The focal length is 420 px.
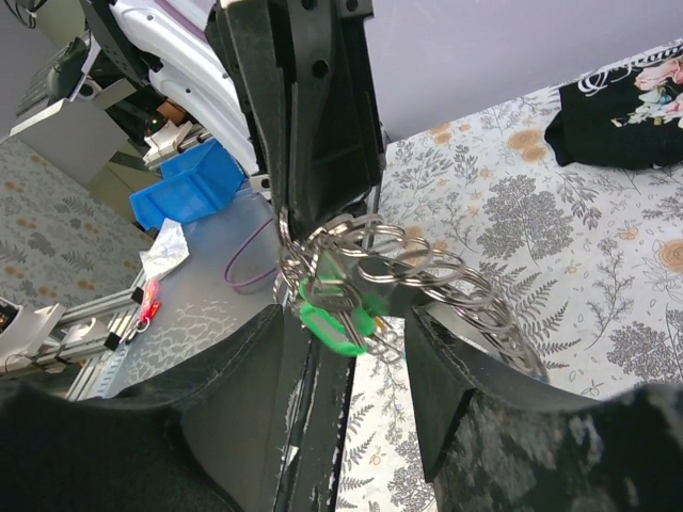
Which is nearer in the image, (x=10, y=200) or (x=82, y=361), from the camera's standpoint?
(x=82, y=361)

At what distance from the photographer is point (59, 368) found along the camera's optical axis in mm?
844

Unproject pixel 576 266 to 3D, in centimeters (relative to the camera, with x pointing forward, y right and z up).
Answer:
(42.9, 23.9, -0.5)

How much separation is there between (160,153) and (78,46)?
70.1 cm

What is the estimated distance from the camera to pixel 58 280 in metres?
1.961

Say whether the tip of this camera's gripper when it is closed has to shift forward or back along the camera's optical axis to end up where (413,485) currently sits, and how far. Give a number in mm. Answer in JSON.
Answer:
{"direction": "forward", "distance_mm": 217}

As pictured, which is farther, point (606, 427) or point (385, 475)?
point (385, 475)

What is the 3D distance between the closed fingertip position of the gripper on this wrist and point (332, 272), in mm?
15

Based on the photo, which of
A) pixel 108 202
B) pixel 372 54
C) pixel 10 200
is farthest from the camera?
pixel 108 202

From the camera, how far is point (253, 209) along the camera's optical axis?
0.866 metres

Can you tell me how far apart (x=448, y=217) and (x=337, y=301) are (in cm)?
44.4

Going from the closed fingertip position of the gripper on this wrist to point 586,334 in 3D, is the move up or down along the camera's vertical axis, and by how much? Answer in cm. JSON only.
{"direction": "down", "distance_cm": 4.9}

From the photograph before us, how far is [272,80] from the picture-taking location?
190 millimetres

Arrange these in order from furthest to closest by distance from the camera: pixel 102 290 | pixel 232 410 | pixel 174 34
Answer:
pixel 102 290 → pixel 174 34 → pixel 232 410

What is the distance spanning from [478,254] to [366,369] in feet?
0.628

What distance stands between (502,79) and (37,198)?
217.8cm

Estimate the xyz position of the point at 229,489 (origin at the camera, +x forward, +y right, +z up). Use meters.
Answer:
(0.080, -0.022, -0.044)

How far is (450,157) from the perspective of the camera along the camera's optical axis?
0.657m

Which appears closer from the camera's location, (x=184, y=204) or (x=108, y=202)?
(x=184, y=204)

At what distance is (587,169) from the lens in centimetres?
50.6

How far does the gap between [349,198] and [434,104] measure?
62.3 centimetres

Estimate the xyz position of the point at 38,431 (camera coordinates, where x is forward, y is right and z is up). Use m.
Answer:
(0.036, -0.027, -0.015)

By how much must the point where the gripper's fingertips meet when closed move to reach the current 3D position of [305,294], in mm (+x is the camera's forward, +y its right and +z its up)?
(14, -15, 5)

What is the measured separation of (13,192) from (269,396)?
2377 mm

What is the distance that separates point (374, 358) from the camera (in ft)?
1.564

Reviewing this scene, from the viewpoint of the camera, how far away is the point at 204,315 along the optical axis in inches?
27.51

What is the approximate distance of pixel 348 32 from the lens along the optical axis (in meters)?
0.212
